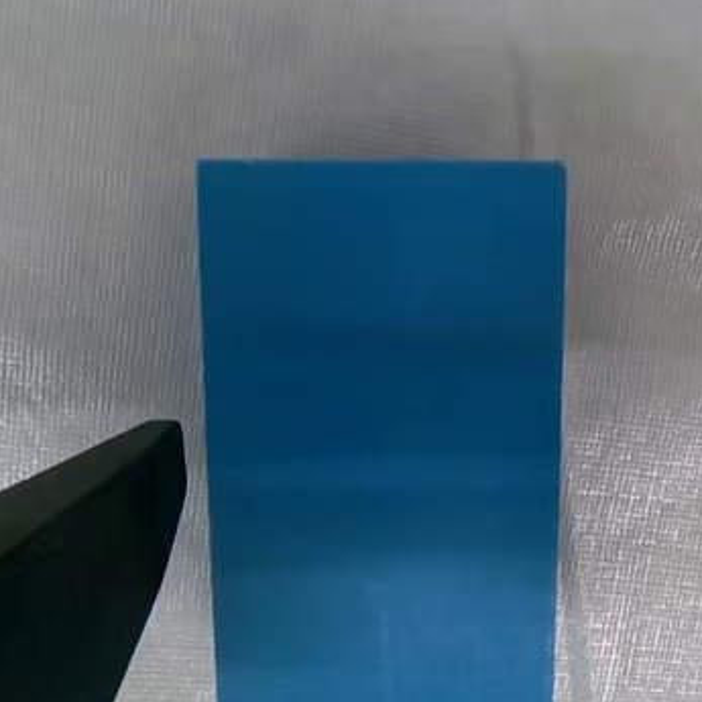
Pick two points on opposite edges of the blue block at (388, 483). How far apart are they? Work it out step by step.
Real size ≈ 3.9 cm
Endpoints: (208, 483), (560, 483)
Size in pixels = 560 - 208 = 352 px
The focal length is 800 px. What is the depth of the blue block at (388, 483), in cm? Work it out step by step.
Distance = focal length × real size / size in pixels = 800 × 3.9 / 352 = 8.9 cm
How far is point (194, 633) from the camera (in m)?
0.128
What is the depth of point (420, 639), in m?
0.092
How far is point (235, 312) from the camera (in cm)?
8.5
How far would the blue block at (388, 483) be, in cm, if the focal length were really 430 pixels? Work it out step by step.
Distance = focal length × real size / size in pixels = 430 × 3.9 / 352 = 4.8 cm
